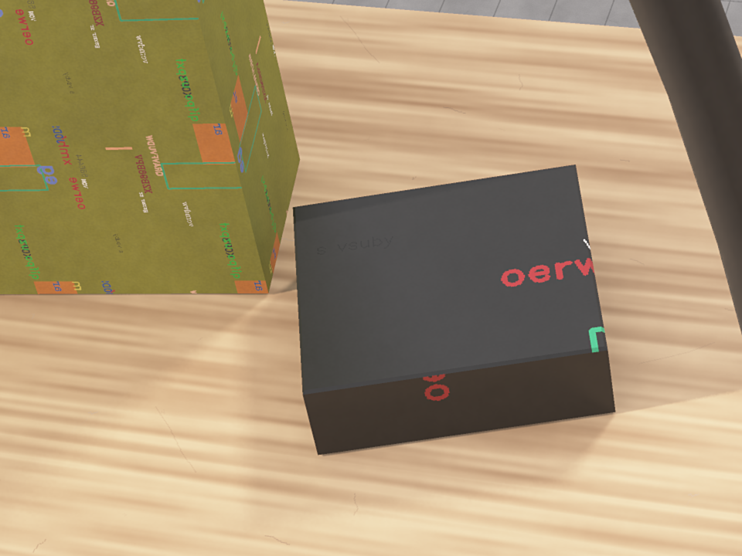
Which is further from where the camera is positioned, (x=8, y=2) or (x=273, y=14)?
(x=273, y=14)

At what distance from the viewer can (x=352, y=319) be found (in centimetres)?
68.5

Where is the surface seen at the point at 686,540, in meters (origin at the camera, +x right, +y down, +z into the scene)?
(0.080, 0.067, 0.648)

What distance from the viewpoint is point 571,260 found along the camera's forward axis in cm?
68.8

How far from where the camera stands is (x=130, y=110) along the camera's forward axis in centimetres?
68.9

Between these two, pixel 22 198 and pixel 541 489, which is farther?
pixel 22 198

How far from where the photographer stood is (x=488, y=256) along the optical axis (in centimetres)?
69.4

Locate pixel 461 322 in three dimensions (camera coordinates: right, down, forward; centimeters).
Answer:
(2.4, 1.2, 67.8)

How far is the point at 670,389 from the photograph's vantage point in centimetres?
68.5

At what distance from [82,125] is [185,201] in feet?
0.123

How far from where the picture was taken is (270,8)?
0.828m

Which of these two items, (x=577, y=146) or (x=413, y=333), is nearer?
(x=413, y=333)

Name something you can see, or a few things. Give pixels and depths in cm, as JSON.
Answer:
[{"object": "box", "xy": [449, 311], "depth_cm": 68.2}]

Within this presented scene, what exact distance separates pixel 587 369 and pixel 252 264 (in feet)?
0.363

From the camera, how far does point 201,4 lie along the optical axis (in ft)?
2.180

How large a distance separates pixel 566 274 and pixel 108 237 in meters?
0.135

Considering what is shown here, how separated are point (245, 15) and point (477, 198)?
0.271ft
